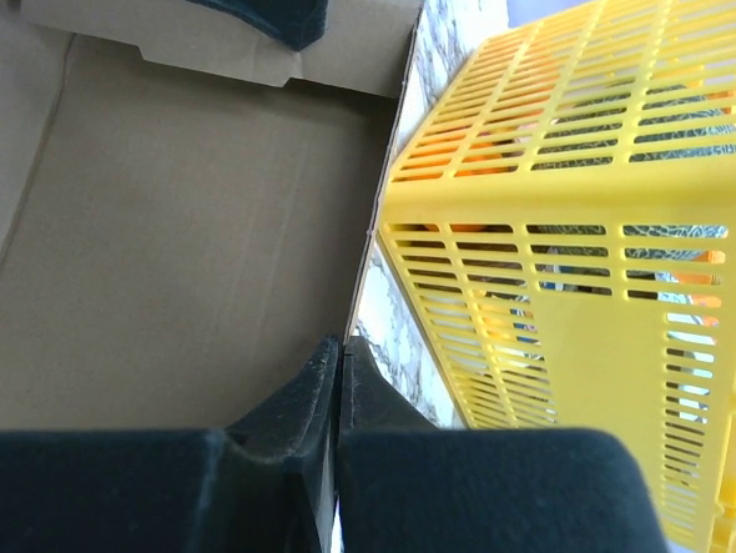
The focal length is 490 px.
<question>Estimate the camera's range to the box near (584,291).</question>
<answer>28.7 centimeters</answer>
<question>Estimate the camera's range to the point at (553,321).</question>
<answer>31.4 centimeters</answer>
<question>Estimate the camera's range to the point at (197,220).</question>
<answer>16.4 centimeters</answer>
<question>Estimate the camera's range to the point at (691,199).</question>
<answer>20.8 centimeters</answer>
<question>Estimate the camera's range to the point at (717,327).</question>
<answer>24.2 centimeters</answer>
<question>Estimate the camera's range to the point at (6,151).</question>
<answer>15.5 centimeters</answer>
